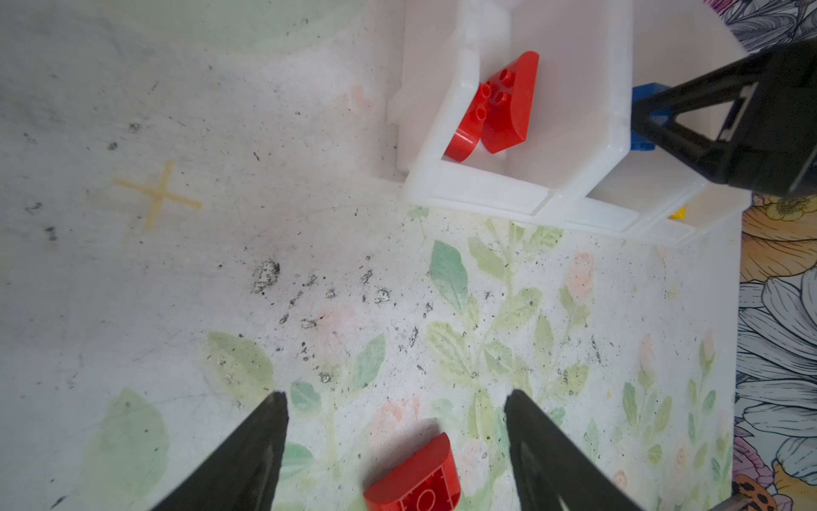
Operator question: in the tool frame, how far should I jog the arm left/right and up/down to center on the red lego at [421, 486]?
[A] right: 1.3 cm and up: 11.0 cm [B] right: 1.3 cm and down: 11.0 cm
B
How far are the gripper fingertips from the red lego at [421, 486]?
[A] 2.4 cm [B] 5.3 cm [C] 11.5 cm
C
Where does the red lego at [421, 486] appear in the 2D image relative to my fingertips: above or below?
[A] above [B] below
B
